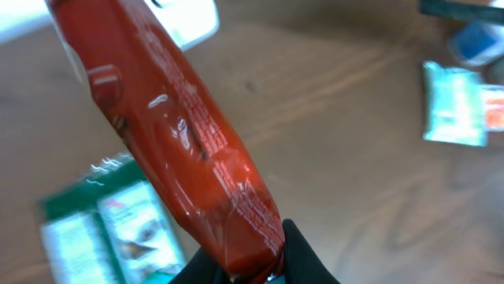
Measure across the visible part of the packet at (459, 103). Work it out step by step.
Physical span ~ 8.4 cm
Opposite edges: (427, 103), (482, 103)
Span in pixels = 482 - 427 = 55 px
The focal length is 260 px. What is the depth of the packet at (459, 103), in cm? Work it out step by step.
Distance = focal length * physical span / span in pixels = 260 * 8.4 / 55 = 39.7 cm
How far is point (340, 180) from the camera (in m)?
0.377
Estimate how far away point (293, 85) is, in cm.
41.4
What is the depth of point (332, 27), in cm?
45.3
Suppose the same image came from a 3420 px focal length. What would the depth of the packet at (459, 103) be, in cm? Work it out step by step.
Distance = focal length * physical span / span in pixels = 3420 * 8.4 / 55 = 522.3 cm
